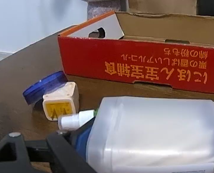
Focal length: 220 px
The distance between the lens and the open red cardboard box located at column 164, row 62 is 0.292 m.
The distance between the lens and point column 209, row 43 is 0.456 m.
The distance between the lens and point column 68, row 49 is 0.356 m.
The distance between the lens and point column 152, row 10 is 0.565 m.
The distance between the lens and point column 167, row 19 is 0.477 m.
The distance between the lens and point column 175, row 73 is 0.293 m.
